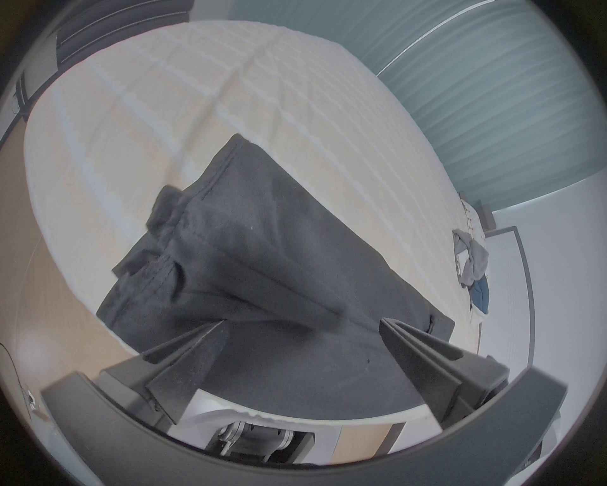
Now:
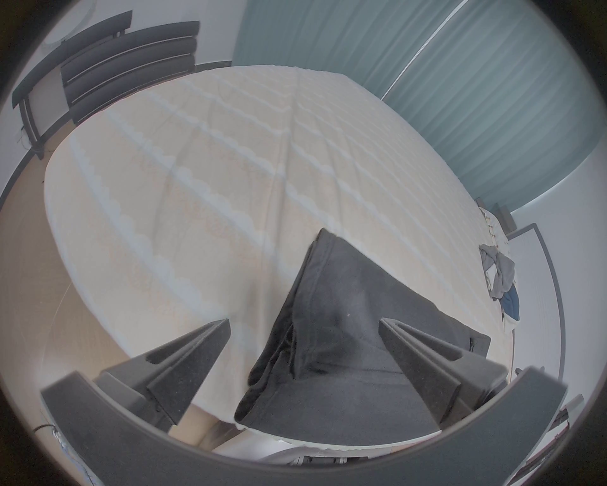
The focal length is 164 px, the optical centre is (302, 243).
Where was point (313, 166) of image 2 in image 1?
[256, 96]
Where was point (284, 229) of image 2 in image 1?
[201, 138]
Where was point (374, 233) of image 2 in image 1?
[311, 163]
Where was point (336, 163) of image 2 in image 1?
[286, 98]
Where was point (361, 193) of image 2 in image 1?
[307, 127]
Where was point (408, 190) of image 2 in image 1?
[373, 145]
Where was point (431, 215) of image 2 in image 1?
[397, 176]
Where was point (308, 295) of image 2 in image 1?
[200, 193]
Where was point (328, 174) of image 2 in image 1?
[271, 104]
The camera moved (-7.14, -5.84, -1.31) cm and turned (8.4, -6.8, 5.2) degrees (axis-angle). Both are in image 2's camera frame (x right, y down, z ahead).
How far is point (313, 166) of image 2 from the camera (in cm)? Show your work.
Match in image 1: (256, 96)
Lens distortion: too large to triangulate
Depth ≈ 21.8 cm
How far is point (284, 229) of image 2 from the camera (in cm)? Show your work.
Match in image 1: (201, 138)
Lens distortion: too large to triangulate
Depth ≈ 16.3 cm
